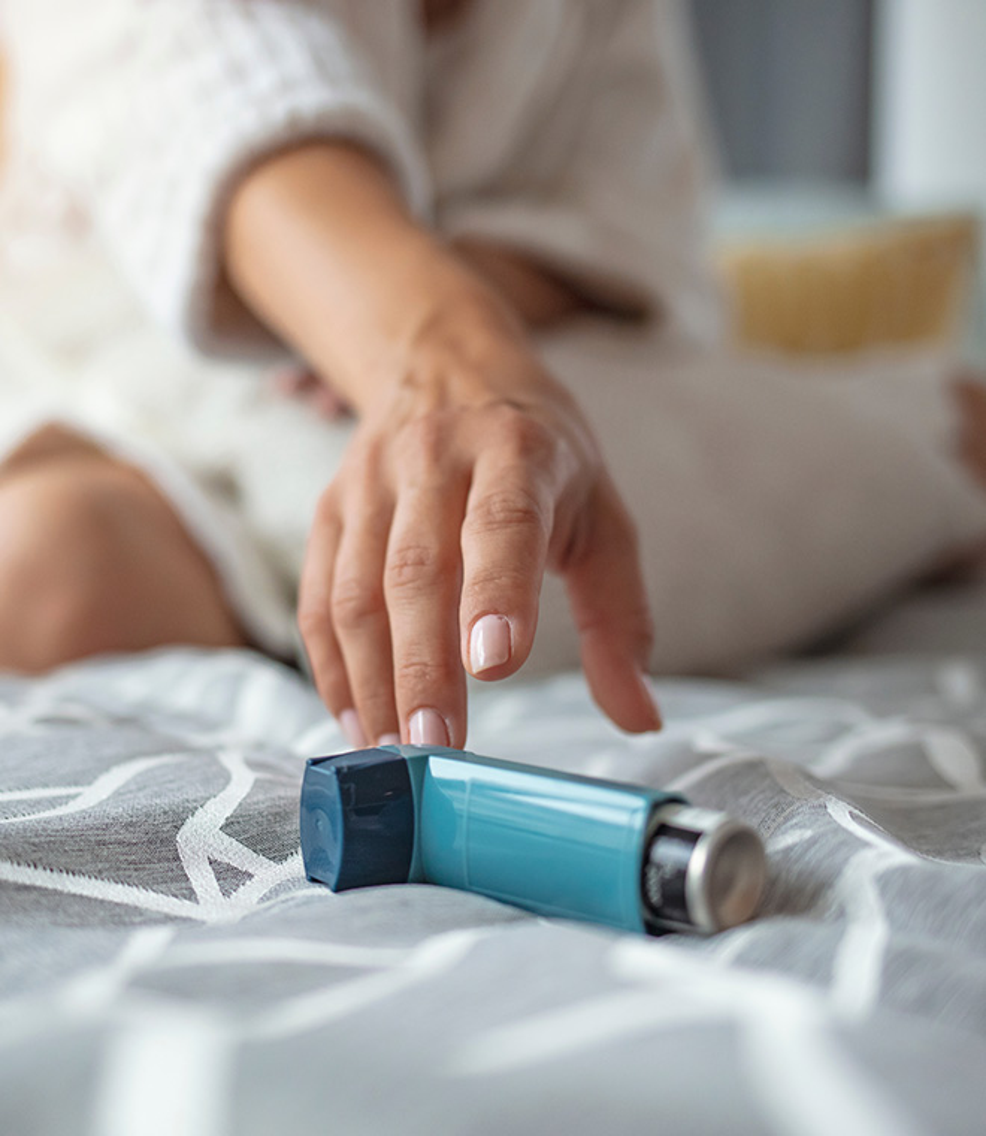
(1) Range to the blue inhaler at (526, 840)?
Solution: 33.7 cm.
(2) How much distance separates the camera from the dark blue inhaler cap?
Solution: 34.6 cm.
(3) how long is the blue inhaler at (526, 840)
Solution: 8.9 cm.
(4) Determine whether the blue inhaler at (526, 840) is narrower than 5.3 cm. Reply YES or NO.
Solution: YES.
